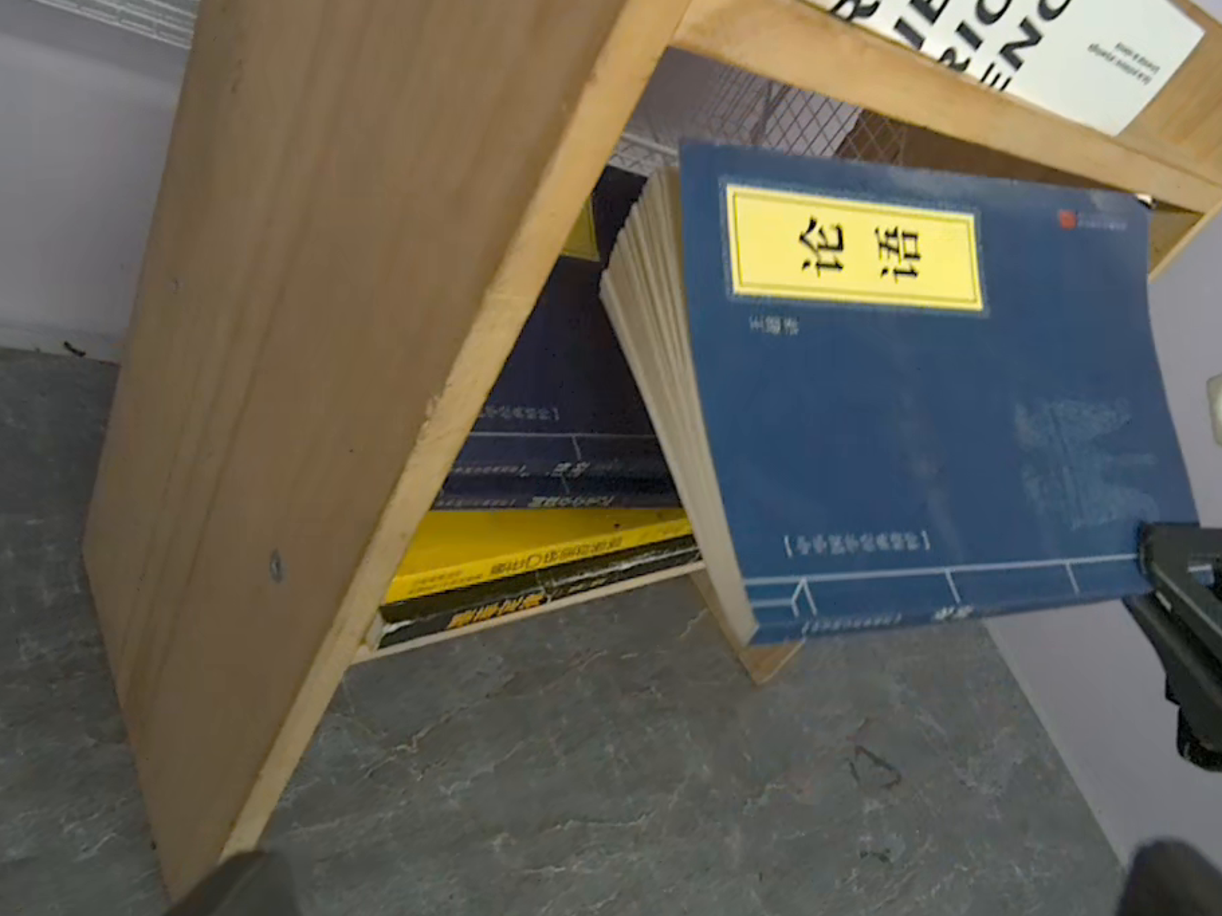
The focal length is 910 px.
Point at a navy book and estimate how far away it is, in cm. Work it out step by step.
Location: (885, 331)
Edges: (869, 164), (927, 619)
Span in pixels = sqrt((927 - 869)^2 + (619 - 164)^2) = 459 px
True span: about 12.5 cm
Depth = focal length * true span / span in pixels = 910 * 12.5 / 459 = 24.8 cm
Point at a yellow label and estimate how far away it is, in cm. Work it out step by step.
Location: (814, 248)
Edges: (850, 302), (858, 199)
Span in pixels = sqrt((858 - 850)^2 + (302 - 199)^2) = 103 px
True span: about 3.0 cm
Depth = focal length * true span / span in pixels = 910 * 3.0 / 103 = 26.5 cm
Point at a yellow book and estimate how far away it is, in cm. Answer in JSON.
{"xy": [466, 550], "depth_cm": 29.8}
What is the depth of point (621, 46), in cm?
17.3
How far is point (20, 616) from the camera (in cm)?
44.5
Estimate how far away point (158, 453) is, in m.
0.38
